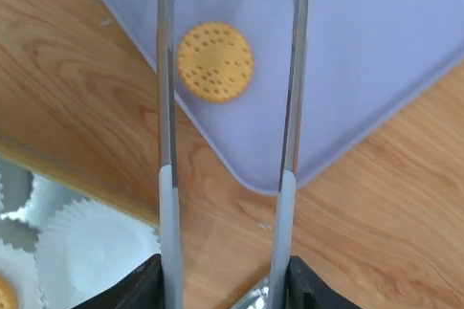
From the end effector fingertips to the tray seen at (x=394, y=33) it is 0.23 m.
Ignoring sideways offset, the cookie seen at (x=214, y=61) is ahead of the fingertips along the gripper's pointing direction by 0.15 m.
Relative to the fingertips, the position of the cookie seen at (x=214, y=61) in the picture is higher.
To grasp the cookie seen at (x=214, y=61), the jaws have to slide left.
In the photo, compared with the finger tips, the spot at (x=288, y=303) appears lower.
